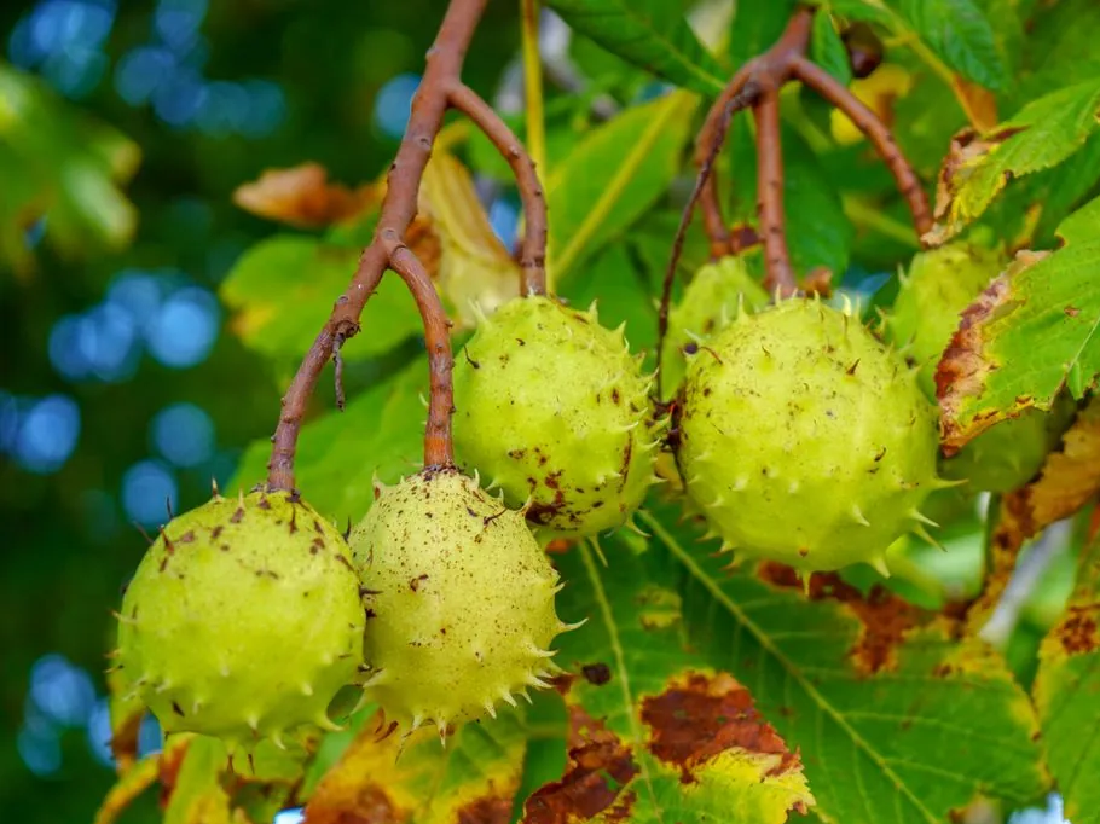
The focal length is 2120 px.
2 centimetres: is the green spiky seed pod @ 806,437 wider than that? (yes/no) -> yes
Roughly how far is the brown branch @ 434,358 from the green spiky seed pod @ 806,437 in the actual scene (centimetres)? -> 7.4 centimetres
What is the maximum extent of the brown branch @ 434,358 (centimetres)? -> 4.2 centimetres
